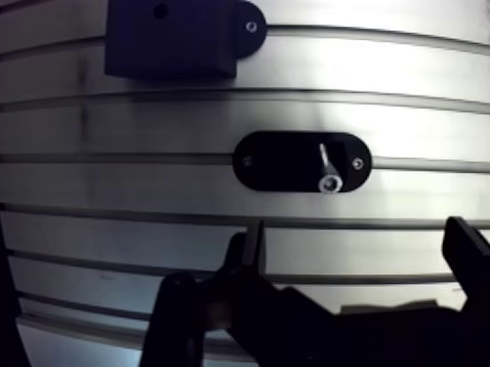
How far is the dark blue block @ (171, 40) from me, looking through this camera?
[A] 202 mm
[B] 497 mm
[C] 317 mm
A
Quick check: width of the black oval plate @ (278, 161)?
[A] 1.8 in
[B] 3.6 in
A
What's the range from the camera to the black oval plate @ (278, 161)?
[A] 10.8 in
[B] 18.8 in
A
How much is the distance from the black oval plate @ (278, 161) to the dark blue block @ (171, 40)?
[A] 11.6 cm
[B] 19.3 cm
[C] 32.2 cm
A
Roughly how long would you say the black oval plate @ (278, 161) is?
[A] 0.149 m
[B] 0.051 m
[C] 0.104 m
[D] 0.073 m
C
